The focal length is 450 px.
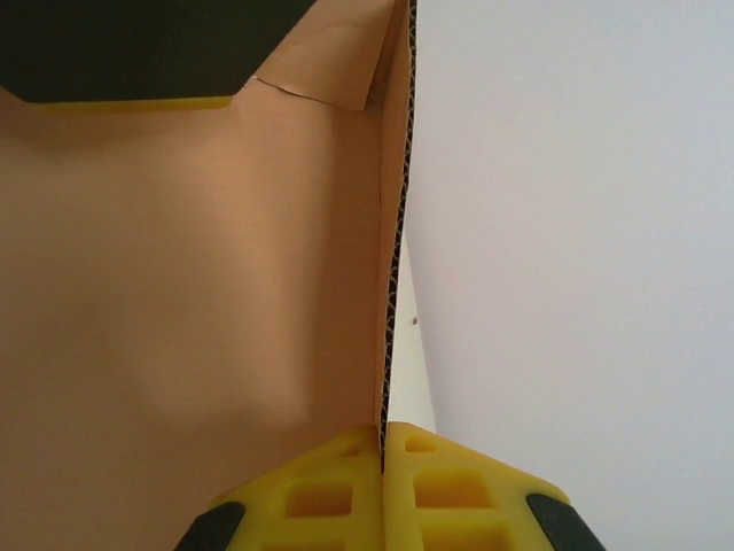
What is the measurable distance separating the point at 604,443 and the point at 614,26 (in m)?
0.383

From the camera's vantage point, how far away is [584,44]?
1.151ft

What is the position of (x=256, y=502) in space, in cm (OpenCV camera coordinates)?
(-1.6, 3.3, 6.4)

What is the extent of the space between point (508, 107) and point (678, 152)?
5.43 inches

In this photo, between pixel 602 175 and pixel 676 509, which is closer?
pixel 602 175

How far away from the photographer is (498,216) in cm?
41.7

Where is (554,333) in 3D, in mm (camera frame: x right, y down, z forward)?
(180, 57, 434)

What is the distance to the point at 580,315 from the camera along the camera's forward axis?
0.420 metres

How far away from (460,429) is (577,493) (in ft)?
0.457

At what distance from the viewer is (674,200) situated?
36.4 cm

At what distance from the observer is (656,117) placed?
350 mm

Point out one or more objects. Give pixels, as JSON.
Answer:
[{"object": "paper box", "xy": [196, 288]}]

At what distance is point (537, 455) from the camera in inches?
19.04

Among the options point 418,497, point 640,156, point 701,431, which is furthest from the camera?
point 701,431

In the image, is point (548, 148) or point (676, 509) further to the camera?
point (676, 509)

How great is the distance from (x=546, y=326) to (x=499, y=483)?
0.400m

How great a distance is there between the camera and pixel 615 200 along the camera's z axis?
37.9 cm

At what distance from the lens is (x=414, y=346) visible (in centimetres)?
47.3
